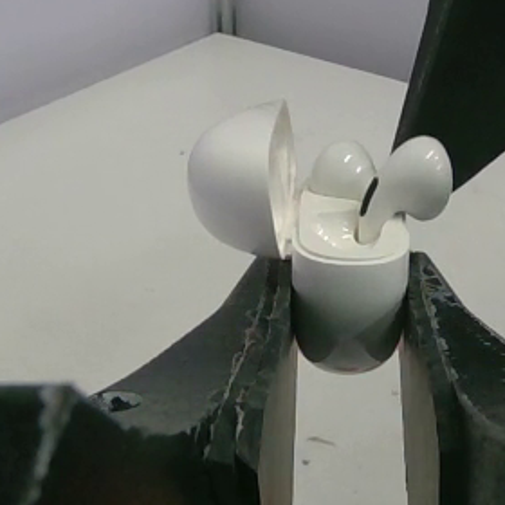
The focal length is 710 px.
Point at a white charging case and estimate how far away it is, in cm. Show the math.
Location: (348, 285)
Edges: (225, 121), (396, 343)
Apparent size = √((396 - 225)² + (343 - 121)²) = 280 px
True size ≈ 5.0 cm
Distance from the camera = focal length × true size / apparent size = 710 × 5.0 / 280 = 12.7 cm
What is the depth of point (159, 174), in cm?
63.4
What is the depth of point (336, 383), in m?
0.435
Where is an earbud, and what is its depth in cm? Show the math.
Location: (413, 184)
Edges: (363, 202), (450, 166)
Apparent size = √((450 - 363)² + (202 - 166)²) = 94 px
True size ≈ 1.7 cm
Distance from the camera = focal length × true size / apparent size = 710 × 1.7 / 94 = 12.8 cm
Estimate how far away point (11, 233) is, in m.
0.545
